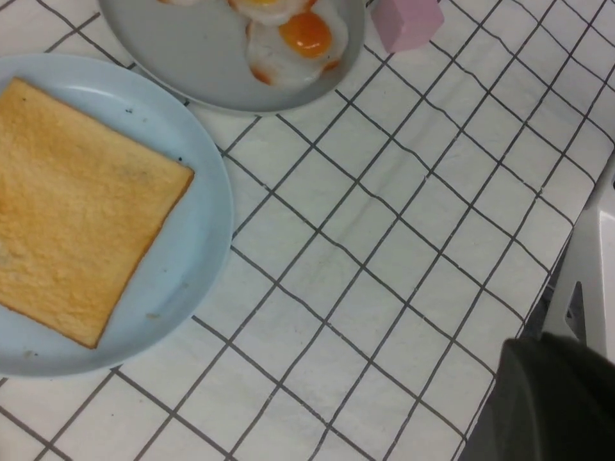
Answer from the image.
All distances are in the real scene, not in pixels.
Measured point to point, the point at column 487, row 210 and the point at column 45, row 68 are 32 cm apart.
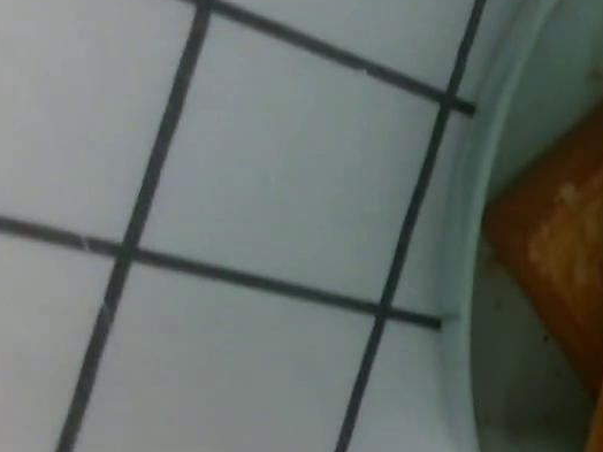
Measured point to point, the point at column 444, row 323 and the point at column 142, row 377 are 6 cm apart.
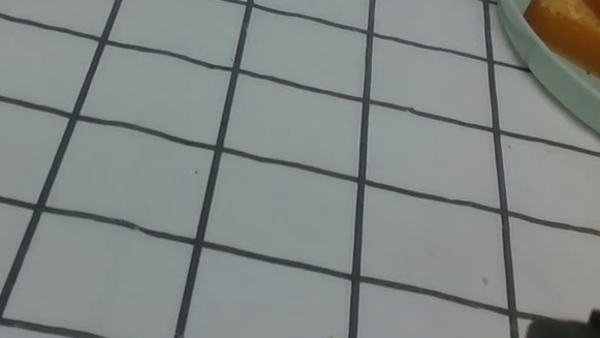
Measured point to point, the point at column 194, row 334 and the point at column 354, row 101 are 11 cm apart.
